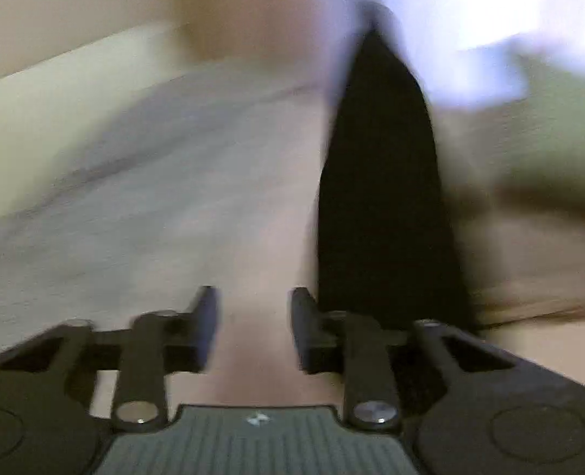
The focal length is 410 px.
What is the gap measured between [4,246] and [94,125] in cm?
31.0

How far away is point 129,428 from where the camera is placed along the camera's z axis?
6.0 cm

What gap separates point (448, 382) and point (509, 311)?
21.99 inches

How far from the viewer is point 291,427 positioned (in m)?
0.063

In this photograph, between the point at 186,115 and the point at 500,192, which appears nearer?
the point at 500,192

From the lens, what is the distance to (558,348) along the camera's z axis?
0.502m

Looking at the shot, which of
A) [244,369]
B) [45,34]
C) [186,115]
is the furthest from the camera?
[186,115]

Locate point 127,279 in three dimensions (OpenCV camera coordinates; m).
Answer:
(-0.231, 0.062, 0.557)

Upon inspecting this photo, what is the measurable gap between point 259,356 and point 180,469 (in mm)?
442

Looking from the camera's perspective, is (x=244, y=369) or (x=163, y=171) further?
(x=163, y=171)

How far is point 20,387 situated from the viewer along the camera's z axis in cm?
6.2

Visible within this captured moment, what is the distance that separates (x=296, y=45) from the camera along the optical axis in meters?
1.551

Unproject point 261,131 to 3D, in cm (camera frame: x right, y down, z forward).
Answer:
(-7.2, -25.3, 97.3)

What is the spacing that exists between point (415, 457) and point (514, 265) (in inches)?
22.46

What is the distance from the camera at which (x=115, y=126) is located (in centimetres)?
76.8

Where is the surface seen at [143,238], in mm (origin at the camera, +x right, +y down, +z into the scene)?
(-234, 3, 633)

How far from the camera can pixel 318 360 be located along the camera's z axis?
10.0cm

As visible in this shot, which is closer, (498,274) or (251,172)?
(498,274)

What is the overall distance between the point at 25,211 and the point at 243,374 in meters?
0.432

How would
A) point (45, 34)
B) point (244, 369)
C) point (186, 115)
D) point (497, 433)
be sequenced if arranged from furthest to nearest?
point (186, 115), point (45, 34), point (244, 369), point (497, 433)

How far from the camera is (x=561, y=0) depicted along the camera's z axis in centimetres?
112.2

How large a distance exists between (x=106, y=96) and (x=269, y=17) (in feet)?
3.262

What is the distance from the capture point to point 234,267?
59.5cm
